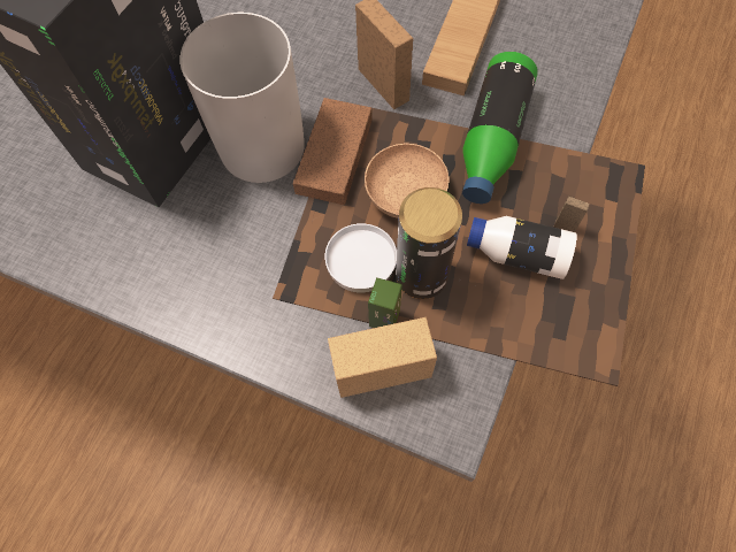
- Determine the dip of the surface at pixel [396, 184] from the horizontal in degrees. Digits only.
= 0
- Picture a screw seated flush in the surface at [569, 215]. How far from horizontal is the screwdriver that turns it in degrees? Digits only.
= 0
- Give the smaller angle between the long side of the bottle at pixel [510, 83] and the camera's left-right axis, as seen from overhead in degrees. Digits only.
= 72
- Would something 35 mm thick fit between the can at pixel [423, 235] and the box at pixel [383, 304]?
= No
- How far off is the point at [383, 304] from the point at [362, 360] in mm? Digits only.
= 55
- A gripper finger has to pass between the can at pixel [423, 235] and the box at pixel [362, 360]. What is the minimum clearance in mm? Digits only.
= 41
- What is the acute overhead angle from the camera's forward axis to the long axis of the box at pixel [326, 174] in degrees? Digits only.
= 18
